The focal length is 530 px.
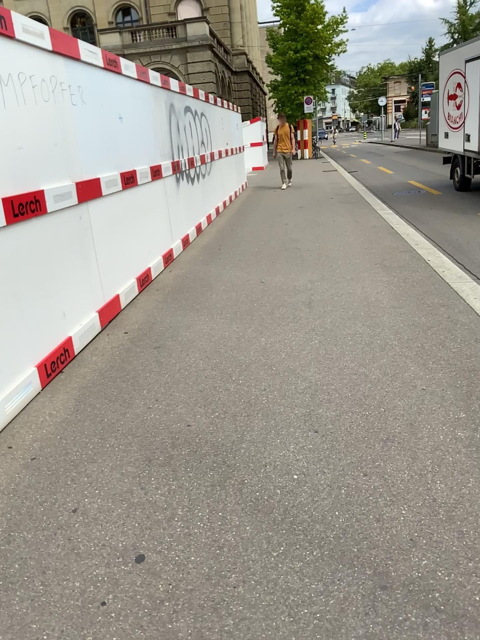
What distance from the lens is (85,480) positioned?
2.30 metres

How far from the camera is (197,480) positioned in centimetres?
225

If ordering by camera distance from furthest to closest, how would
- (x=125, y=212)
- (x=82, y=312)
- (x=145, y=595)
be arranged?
(x=125, y=212) → (x=82, y=312) → (x=145, y=595)

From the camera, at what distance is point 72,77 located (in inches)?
151

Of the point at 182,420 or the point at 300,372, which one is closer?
the point at 182,420

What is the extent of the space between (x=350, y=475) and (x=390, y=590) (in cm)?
59

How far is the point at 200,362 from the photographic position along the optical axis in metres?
3.43

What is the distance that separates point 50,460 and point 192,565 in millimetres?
978

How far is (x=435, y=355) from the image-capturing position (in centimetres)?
334

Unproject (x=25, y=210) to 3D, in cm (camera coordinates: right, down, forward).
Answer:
(-128, -64, 314)

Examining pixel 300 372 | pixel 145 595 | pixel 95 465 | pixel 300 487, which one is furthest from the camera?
pixel 300 372

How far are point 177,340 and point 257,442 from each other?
1.50 meters

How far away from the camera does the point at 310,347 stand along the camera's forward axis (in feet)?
11.7

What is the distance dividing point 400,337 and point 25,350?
242 cm

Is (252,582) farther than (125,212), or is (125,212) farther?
(125,212)

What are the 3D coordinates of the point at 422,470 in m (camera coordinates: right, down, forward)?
(0.77, 0.64, 2.24)

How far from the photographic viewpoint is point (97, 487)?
224 centimetres

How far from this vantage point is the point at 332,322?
3982 millimetres

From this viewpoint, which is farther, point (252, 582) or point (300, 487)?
point (300, 487)

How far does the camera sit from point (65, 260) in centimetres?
365

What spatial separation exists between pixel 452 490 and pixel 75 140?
3.36m

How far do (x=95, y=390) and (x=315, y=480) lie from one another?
151cm

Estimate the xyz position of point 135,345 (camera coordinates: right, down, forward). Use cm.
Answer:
(-76, 19, 379)
